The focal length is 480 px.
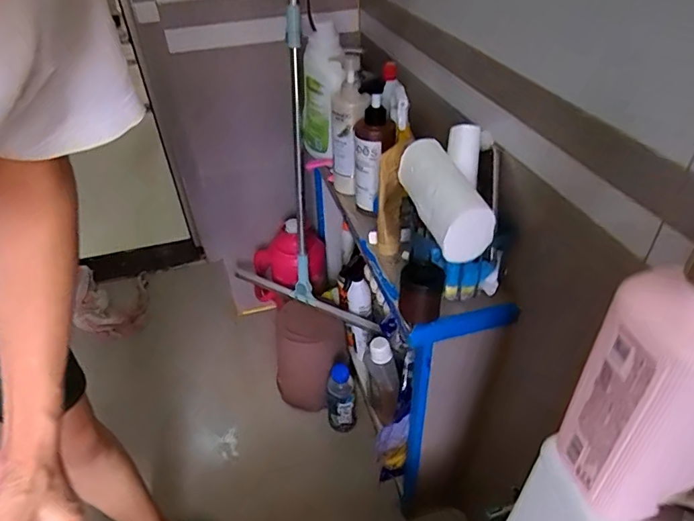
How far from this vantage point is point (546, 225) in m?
0.59

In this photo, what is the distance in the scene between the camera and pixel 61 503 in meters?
0.40

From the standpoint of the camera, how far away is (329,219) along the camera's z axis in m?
1.35

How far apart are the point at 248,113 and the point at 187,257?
2.310 ft

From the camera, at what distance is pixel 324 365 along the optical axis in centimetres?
117.2

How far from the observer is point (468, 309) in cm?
67.2

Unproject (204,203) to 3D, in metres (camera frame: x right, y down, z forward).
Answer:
(-0.443, -0.176, 1.487)

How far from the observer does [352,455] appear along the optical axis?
124.0 centimetres

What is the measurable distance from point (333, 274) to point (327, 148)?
1.641ft

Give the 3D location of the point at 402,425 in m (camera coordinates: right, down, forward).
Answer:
(0.096, 0.284, 0.825)

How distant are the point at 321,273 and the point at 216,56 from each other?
0.64 meters

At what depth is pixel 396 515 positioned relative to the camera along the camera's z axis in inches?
45.84

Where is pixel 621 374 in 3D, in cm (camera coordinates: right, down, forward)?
(16.0, 6.7, 28.0)

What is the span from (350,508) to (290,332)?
0.47 metres

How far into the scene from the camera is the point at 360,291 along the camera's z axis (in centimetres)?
115.0

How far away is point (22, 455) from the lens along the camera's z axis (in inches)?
15.37

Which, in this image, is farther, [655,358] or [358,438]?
[358,438]

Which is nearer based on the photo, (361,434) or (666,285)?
(666,285)

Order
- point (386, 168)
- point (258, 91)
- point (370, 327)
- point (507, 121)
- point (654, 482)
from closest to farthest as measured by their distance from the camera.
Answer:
point (654, 482) < point (507, 121) < point (386, 168) < point (370, 327) < point (258, 91)

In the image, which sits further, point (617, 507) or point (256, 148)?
point (256, 148)

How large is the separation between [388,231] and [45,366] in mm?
474

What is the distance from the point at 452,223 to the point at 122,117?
13.92 inches

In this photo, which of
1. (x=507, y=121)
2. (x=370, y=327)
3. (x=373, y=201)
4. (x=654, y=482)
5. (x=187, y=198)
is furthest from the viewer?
(x=187, y=198)
